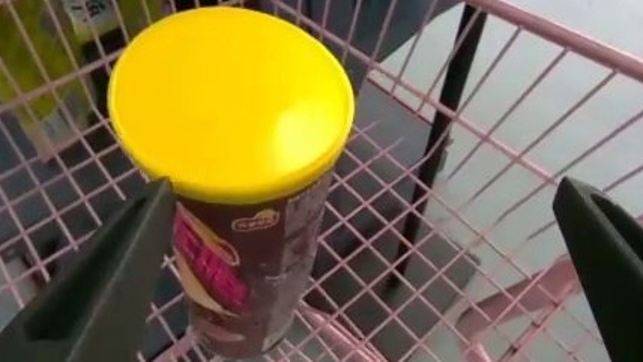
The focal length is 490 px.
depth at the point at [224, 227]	15.6cm
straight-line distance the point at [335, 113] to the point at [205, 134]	4.1cm
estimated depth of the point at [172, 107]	14.8cm
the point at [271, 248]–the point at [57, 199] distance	38.8cm
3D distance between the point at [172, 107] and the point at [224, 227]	4.0cm
